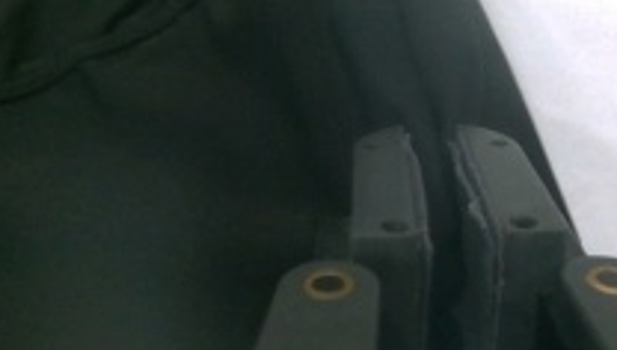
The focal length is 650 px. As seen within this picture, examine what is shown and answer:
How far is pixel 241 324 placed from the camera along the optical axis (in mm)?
118

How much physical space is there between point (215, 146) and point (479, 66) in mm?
58

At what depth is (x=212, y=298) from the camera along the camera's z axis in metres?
0.124

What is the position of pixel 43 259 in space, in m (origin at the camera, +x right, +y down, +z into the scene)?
(-0.054, 0.017, 0.140)

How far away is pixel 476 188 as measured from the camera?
8.6 cm

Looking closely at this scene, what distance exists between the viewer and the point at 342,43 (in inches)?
5.33

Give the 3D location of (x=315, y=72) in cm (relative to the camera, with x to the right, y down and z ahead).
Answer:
(0.2, -2.2, 13.8)

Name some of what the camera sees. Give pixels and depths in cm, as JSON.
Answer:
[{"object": "cloth", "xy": [43, 155], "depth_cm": 15.5}]

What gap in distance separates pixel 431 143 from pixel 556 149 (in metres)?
0.034

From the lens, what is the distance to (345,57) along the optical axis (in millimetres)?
134

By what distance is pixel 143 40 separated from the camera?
0.536ft

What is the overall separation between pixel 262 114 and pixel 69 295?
0.174 ft

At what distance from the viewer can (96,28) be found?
0.169 meters

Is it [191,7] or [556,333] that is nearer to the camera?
[556,333]

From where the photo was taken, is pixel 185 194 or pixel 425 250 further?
pixel 185 194

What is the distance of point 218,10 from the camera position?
0.161 meters

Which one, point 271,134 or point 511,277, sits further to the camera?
point 271,134

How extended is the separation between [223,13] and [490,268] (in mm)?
106
